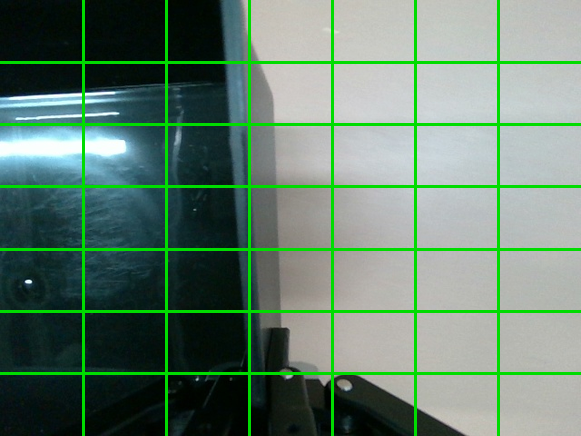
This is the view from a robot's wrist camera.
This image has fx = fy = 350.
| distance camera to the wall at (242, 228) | 10 centimetres |
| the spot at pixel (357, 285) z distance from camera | 33 centimetres |
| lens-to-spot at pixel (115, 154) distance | 20 centimetres |
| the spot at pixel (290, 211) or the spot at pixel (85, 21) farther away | the spot at pixel (290, 211) |
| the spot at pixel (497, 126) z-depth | 29 centimetres |
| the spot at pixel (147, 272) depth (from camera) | 21 centimetres |
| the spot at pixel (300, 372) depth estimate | 12 centimetres |
